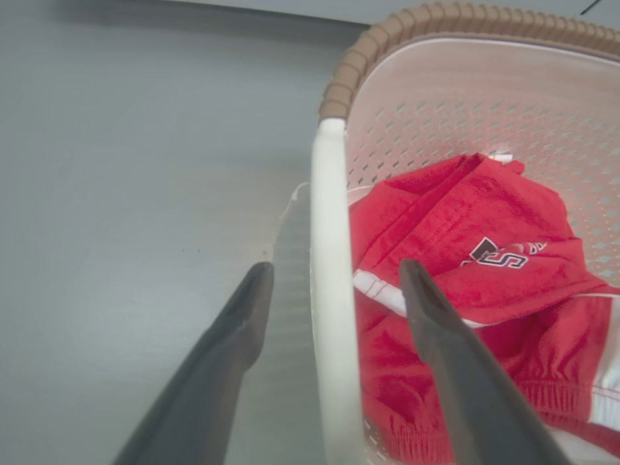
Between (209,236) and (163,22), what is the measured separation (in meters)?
0.172

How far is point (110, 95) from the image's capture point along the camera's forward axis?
24.2cm

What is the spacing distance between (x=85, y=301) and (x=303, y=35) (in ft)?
0.867

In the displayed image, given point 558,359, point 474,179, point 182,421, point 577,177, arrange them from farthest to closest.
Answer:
point 577,177 > point 474,179 > point 558,359 > point 182,421

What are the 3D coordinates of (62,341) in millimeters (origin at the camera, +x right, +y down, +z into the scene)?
(-159, 70, 212)

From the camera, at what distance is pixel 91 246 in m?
0.224

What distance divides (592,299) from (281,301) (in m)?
0.196

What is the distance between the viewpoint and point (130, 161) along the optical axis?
238 millimetres

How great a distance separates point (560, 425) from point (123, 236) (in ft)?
0.980

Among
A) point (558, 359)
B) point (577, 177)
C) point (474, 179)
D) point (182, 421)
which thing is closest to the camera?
point (182, 421)

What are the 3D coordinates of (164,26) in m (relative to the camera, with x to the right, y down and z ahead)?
(-0.112, -0.159, 0.258)

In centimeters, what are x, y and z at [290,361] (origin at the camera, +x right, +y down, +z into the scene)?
(-1.4, 9.4, 22.8)

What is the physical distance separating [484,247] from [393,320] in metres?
0.078

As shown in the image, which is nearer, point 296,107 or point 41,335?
point 41,335

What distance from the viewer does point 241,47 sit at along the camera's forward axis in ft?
0.874

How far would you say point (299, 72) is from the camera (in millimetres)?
272

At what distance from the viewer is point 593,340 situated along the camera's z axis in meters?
0.146

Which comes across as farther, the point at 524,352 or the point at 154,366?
the point at 154,366

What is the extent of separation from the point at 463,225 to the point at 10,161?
0.997 ft

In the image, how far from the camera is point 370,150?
0.196 metres

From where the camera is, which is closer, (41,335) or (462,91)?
(462,91)

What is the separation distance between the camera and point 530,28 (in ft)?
0.416

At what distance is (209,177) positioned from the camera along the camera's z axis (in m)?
0.245
